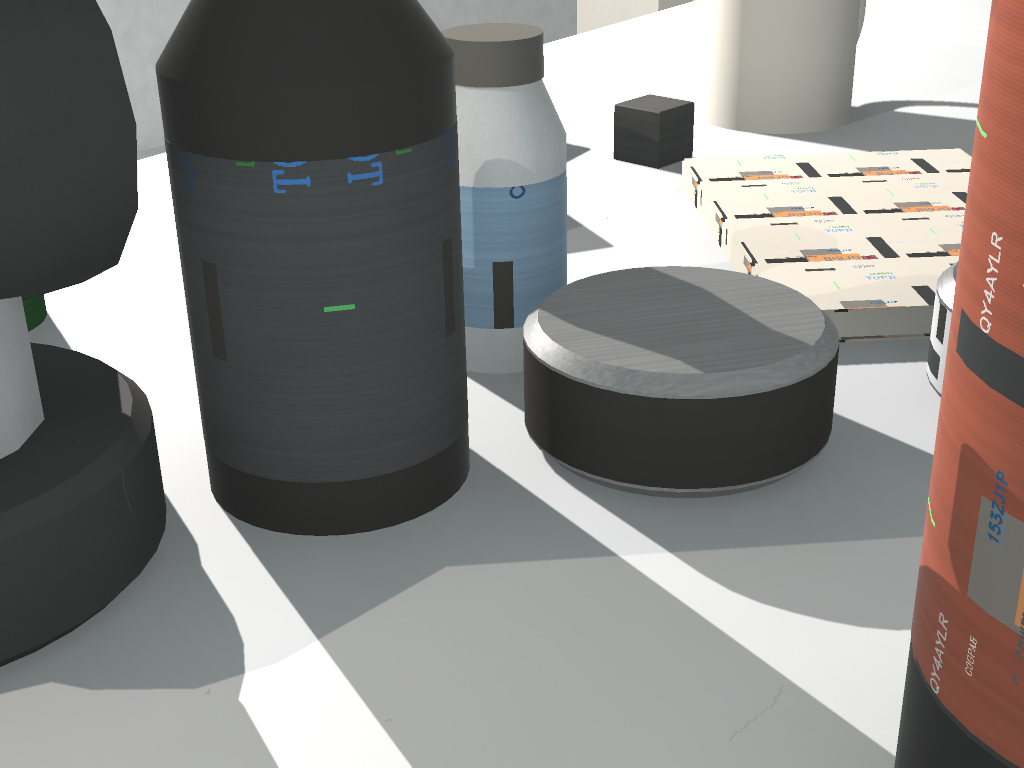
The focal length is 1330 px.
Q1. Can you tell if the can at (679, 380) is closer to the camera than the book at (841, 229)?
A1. Yep

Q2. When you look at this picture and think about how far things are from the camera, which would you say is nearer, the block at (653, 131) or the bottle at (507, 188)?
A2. Going with the bottle.

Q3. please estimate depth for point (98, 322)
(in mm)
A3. Estimated at 458 mm.

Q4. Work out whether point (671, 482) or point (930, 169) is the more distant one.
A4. Point (930, 169) is further.

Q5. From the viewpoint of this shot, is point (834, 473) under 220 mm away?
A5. Nope

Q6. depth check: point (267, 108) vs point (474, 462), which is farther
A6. Probably point (474, 462).

